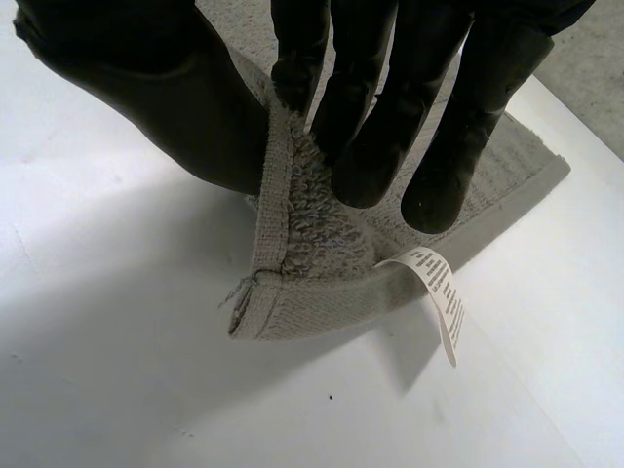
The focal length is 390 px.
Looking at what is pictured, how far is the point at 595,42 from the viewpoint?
0.55m

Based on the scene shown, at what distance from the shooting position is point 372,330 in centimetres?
15.8

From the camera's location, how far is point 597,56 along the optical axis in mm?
548

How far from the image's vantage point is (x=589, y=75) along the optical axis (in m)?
0.56

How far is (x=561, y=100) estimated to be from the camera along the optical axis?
590 mm

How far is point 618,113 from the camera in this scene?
21.55 inches

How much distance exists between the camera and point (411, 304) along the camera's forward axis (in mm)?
174

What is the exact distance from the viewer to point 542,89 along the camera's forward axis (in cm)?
57.9

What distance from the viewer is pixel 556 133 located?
0.47 meters
